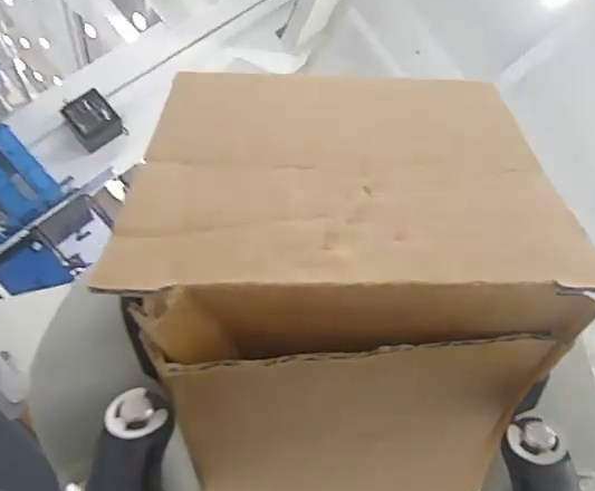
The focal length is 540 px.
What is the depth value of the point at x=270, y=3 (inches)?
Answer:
305.8 inches
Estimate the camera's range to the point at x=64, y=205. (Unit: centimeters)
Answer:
709.3 centimeters
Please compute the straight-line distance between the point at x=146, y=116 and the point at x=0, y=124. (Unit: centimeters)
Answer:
177.9 centimeters
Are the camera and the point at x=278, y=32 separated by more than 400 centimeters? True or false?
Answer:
true
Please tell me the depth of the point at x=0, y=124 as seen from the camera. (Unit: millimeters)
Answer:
6586 millimeters
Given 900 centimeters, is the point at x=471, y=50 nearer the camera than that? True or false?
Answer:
true
